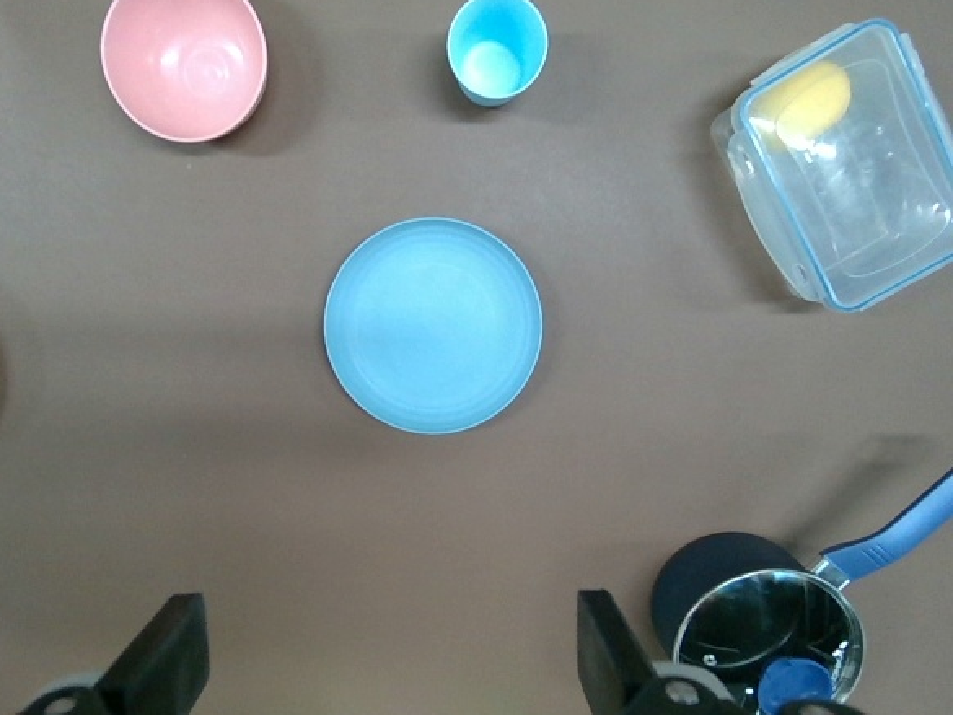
**Question:** What left-right shift would put the TCP in line with the blue plate near (434, 323)?
**Answer:** right: 0.5 inches

**Question:** how far do the fingers have to go forward to get to the blue plate near (434, 323)
[a] 17.3 inches
[b] 38.0 inches
**Answer:** [a] 17.3 inches

**Question:** In the gripper's camera frame: up or down to point at the blue plate near (434, 323)?
[a] down
[b] up
**Answer:** [b] up

